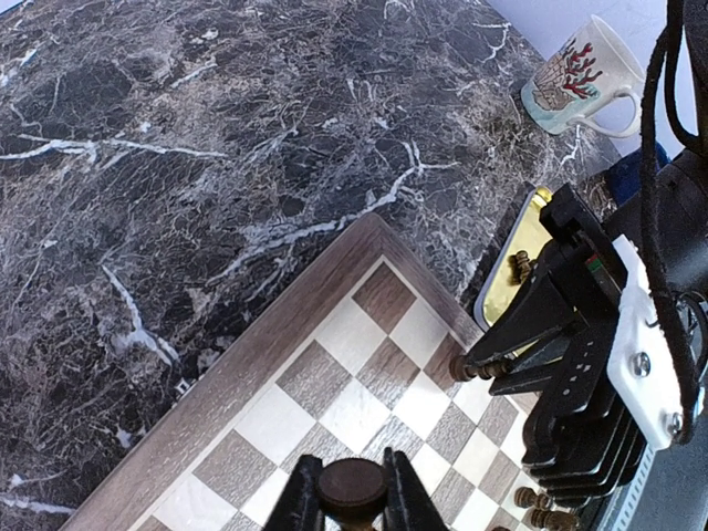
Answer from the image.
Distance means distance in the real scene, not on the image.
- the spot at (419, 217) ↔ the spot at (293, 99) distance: 13.3 cm
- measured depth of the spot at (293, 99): 27.2 cm
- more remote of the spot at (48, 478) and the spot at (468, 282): the spot at (468, 282)
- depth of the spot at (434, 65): 35.1 cm
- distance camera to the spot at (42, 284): 17.2 cm
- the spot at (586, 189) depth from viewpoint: 39.7 cm
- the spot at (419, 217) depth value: 28.2 cm
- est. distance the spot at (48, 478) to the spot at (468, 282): 31.3 cm
